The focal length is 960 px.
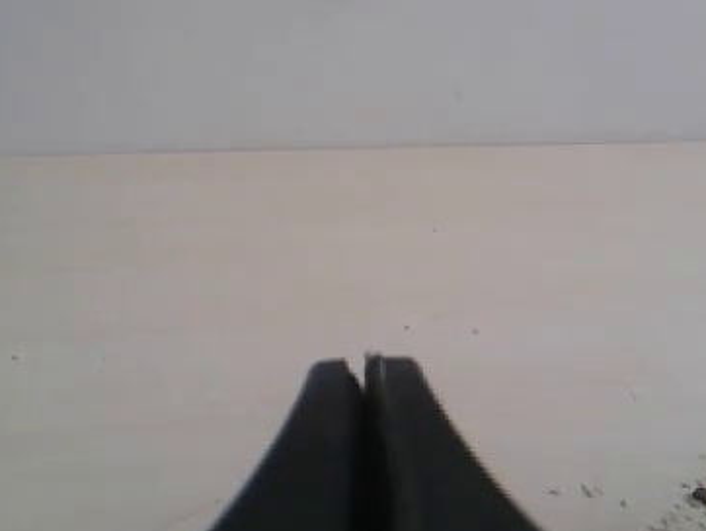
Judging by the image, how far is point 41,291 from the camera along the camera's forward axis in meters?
0.529

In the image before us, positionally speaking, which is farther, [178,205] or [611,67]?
[611,67]

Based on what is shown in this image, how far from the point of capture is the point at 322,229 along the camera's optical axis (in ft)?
1.996

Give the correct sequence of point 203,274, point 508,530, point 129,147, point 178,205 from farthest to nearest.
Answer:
point 129,147
point 178,205
point 203,274
point 508,530

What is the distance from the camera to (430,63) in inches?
26.95

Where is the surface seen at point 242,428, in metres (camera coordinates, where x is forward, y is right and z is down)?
(0.451, -0.051, 0.074)

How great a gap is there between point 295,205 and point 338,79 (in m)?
0.108

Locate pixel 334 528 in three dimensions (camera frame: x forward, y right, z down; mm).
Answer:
(82, -2, 21)

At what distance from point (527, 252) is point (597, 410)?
146mm

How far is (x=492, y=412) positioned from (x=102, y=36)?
1.174 ft

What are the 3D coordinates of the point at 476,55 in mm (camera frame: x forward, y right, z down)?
(687, 90, -152)

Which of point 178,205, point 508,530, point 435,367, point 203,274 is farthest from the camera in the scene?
point 178,205

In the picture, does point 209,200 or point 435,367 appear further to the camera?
point 209,200

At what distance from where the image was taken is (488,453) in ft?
1.469

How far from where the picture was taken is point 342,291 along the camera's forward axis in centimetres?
55.0

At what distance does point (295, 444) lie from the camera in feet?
0.314

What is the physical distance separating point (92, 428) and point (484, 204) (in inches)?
12.49

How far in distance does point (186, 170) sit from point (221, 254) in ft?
0.374

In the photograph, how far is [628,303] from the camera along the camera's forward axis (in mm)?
561

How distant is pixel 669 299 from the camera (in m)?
0.569

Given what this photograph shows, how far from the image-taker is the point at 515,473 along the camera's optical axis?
43.9cm

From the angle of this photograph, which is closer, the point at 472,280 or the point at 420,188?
the point at 472,280

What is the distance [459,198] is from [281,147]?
140mm
